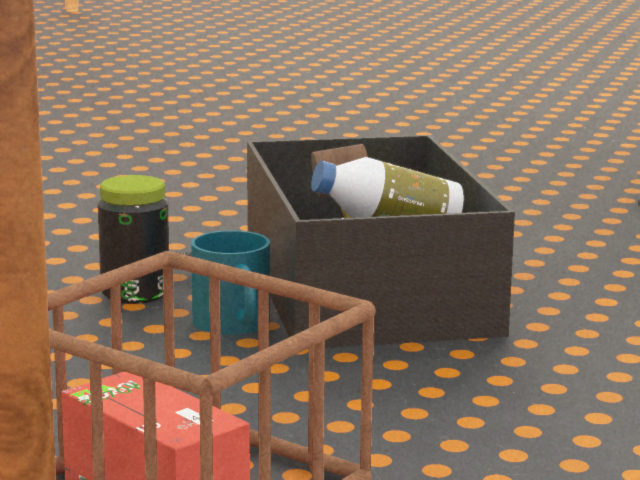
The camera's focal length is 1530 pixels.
Tell me which of the spot at (525, 252) and the spot at (465, 145) sits nearer to the lens. Answer: Of the spot at (525, 252) and the spot at (465, 145), the one in front from the camera's view is the spot at (525, 252).
Depth of the spot at (410, 329) from the viewer? Answer: The z-distance from the camera to the spot at (410, 329) is 1.39 metres.
How far does the bottle located at (385, 189) lie from the point of view of this shot? Answer: The picture puts the bottle located at (385, 189) at a depth of 1.44 metres.
Camera-to-jar located at (133, 232) range? Answer: By my estimate, the jar located at (133, 232) is 1.46 metres from the camera.
